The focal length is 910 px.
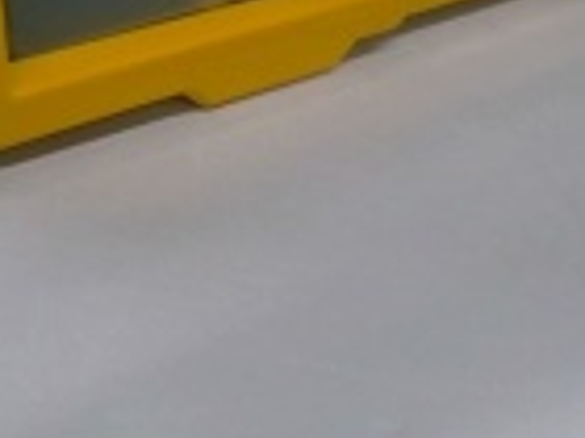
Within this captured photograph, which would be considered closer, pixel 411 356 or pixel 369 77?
pixel 411 356

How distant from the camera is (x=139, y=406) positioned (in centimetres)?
17.5

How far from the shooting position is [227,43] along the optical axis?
25.5 cm

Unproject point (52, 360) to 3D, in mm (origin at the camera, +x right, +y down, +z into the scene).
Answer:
(-49, 29, 181)

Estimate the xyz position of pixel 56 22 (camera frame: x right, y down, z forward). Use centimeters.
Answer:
(-6.2, -5.2, 23.1)

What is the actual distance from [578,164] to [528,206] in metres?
0.029

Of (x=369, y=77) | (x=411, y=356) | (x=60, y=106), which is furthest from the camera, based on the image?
(x=369, y=77)

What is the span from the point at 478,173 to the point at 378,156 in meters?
0.027

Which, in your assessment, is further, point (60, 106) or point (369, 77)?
point (369, 77)

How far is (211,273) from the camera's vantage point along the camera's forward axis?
0.685 feet

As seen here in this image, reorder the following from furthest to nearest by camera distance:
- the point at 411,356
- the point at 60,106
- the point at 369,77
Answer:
the point at 369,77, the point at 60,106, the point at 411,356

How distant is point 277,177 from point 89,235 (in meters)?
0.055

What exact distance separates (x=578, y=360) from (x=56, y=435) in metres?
0.111

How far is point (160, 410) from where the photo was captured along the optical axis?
176mm

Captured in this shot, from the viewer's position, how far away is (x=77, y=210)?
22.0 centimetres

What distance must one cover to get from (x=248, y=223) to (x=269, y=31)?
2.67 inches

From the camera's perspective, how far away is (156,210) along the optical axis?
0.224m

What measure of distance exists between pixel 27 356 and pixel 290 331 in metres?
0.056

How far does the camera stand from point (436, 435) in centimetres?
18.1

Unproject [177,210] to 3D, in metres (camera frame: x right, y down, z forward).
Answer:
(-0.029, -0.002, 0.225)

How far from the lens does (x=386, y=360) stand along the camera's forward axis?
19.4cm

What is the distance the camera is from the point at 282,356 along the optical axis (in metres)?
0.192
